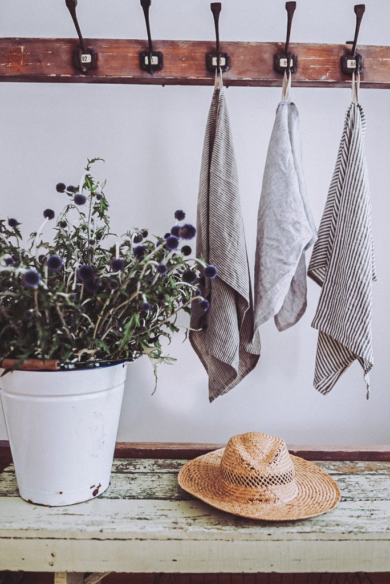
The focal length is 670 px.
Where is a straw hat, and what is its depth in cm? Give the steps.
Pixel: (260, 480)
Endpoints: (181, 468), (339, 493)
Apparent size = sqrt((339 - 181)^2 + (493 - 468)^2) = 160 px
Actual size ≈ 33.6 cm
Depth = focal length * actual size / apparent size = 670 * 33.6 / 160 = 140.7 cm
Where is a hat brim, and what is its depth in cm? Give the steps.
Pixel: (256, 509)
Endpoints: (178, 481), (338, 499)
Apparent size = sqrt((338 - 178)^2 + (499 - 481)^2) = 161 px
Actual size ≈ 35.0 cm
Depth = focal length * actual size / apparent size = 670 * 35.0 / 161 = 145.7 cm
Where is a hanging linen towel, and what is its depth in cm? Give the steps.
Pixel: (226, 256)
Endpoints: (217, 74), (226, 392)
Apparent size = sqrt((226 - 217)^2 + (392 - 74)^2) = 318 px
Actual size ≈ 76.1 cm
Depth = focal length * actual size / apparent size = 670 * 76.1 / 318 = 160.3 cm
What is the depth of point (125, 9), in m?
1.858
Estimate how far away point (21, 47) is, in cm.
167.0
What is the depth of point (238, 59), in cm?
168.4
